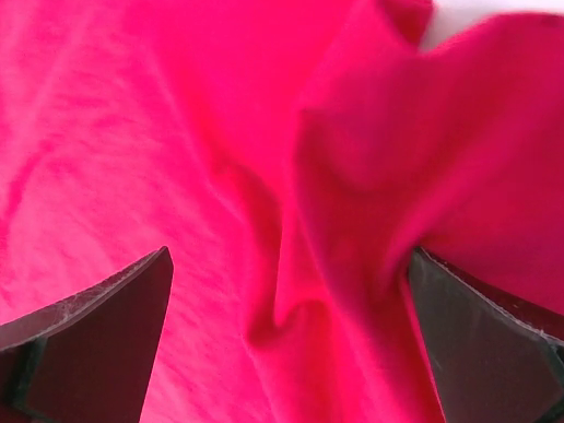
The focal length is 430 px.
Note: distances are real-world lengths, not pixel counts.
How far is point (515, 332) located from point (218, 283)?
0.14m

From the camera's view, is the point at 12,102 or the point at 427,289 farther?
the point at 12,102

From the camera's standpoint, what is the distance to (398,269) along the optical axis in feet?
0.49

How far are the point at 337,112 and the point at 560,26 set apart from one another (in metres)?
0.07

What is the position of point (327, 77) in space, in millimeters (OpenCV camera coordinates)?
(15, -45, 140)

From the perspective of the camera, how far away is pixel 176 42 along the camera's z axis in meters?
0.19

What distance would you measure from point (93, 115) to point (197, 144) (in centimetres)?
7.9

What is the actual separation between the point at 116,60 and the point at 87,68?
0.081 feet

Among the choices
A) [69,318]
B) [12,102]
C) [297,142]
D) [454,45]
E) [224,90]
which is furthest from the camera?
[12,102]

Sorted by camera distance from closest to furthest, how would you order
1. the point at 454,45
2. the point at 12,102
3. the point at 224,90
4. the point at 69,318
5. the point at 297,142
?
1. the point at 69,318
2. the point at 454,45
3. the point at 297,142
4. the point at 224,90
5. the point at 12,102

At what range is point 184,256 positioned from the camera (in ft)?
0.70

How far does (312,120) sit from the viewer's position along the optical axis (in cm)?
14.5

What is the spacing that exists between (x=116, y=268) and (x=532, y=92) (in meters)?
0.22

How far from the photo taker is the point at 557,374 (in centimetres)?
6.6

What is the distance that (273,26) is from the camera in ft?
0.52

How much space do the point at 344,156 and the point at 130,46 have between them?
0.410 ft

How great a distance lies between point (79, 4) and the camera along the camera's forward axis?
0.22m

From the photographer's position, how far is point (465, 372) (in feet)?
0.34

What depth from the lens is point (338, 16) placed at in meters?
0.14

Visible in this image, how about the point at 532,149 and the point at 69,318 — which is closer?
the point at 69,318

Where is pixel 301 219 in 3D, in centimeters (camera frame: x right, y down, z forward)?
(0.7, 0.3, 15.5)

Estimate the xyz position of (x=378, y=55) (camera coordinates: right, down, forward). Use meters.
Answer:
(0.029, -0.048, 0.128)

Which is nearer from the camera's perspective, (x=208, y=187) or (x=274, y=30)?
(x=274, y=30)
